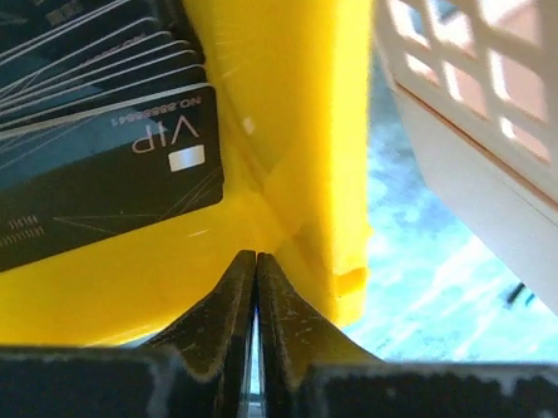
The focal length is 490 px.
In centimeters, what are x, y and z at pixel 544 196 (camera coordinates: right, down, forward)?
(6.5, -0.3, 12.3)

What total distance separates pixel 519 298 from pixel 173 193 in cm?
25.6

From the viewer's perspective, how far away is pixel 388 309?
27.2cm

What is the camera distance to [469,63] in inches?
4.59

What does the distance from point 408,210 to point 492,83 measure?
0.116 metres

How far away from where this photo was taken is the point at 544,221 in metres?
0.130

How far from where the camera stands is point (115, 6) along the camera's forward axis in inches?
4.94

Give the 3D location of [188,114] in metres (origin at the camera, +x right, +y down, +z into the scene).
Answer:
(-0.027, -0.028, 0.144)

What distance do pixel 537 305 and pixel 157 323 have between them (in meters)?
0.287

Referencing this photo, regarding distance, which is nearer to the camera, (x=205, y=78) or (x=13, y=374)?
(x=13, y=374)

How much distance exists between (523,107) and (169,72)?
0.295 ft

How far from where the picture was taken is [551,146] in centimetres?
10.7

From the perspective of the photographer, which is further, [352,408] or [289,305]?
[289,305]

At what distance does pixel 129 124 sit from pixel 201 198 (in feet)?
0.119

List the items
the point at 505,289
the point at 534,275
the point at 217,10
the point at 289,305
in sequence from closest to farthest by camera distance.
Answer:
the point at 289,305 → the point at 217,10 → the point at 534,275 → the point at 505,289

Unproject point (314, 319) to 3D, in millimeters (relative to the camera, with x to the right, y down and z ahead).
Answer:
(7, 21, 94)

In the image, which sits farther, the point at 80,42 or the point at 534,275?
the point at 534,275

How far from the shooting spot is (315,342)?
0.262ft

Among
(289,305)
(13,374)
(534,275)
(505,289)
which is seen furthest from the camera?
(505,289)

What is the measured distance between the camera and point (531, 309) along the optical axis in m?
0.343

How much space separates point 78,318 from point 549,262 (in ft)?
0.469

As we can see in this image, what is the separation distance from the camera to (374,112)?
181mm

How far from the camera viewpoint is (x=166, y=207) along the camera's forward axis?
160mm
